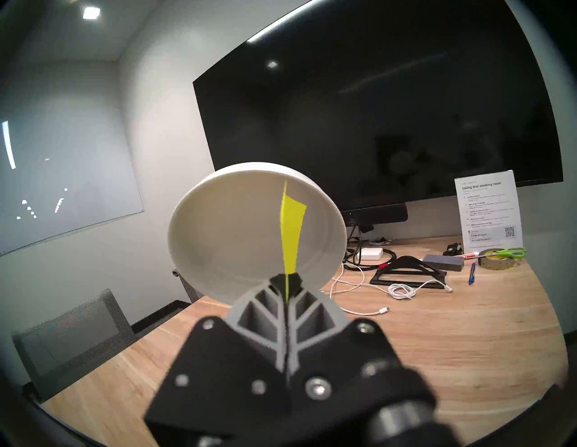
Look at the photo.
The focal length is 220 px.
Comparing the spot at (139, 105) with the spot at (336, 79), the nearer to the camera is the spot at (336, 79).
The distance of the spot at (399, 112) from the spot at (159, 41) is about 204.1 cm.
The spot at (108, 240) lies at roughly 196.7 cm from the camera.
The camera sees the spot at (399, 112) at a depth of 77.5 cm.
